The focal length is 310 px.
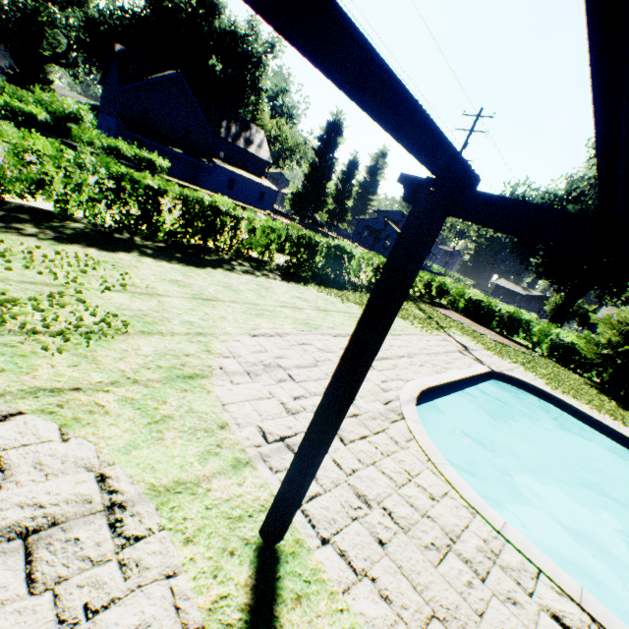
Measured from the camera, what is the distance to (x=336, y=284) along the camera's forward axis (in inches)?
571

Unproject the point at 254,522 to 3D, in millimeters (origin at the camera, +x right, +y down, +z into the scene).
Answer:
(-532, 1830, 2770)

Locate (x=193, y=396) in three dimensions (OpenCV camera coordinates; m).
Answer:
(-1.52, 1.03, 3.95)

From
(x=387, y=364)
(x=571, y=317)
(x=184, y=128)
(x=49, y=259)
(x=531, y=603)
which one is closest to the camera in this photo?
(x=531, y=603)

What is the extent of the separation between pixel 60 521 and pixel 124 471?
536 millimetres

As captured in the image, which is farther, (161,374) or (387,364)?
(387,364)

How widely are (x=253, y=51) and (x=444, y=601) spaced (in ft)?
218

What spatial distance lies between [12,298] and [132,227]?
4.91 meters

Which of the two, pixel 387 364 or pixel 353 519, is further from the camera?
pixel 387 364

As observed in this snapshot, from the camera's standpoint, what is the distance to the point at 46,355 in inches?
143

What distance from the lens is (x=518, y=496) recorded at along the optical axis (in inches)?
390

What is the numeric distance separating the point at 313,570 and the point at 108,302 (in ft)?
16.1

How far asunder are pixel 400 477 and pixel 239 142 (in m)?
50.7

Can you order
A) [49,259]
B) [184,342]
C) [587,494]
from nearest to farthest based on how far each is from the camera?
1. [184,342]
2. [49,259]
3. [587,494]

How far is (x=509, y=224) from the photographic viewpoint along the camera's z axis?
1.58 m

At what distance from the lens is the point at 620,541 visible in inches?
378

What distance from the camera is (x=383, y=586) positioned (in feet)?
8.84

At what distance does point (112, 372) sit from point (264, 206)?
152ft

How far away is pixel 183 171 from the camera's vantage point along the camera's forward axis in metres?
42.1

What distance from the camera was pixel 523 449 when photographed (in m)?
12.0

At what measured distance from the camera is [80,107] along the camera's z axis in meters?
20.0

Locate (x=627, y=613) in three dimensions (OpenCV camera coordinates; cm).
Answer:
(707, 676, 710)

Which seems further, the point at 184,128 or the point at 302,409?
the point at 184,128
